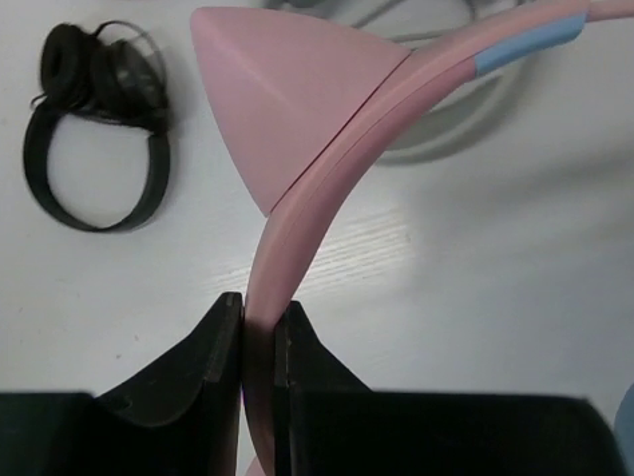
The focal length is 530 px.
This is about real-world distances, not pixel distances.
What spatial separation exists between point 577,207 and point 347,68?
0.315m

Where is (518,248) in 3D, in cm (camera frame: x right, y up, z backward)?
(14.1, -0.7, -37.9)

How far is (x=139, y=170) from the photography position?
455 millimetres

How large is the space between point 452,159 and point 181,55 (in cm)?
24.6

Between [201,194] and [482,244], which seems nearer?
[482,244]

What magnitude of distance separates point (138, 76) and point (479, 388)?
349 mm

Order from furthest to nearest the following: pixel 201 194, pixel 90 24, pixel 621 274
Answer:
pixel 90 24 > pixel 201 194 > pixel 621 274

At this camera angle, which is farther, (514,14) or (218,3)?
(218,3)

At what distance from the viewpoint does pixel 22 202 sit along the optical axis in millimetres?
488

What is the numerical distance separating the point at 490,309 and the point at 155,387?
33.8cm

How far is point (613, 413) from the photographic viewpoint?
0.362 meters

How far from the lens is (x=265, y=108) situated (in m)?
0.109

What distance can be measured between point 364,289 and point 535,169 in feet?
0.487

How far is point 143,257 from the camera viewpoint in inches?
17.83

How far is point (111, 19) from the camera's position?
469 mm

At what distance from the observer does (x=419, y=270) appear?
39.5 centimetres

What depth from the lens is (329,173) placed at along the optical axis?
0.106 m

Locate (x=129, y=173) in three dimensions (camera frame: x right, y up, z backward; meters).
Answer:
(-0.167, 0.058, -0.458)

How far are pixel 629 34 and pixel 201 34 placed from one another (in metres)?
0.356

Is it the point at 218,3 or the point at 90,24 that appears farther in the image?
the point at 90,24

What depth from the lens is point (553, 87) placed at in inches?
14.82

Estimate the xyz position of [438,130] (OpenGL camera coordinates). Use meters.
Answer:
(0.079, 0.071, -0.352)

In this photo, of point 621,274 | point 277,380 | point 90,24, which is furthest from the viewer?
point 90,24
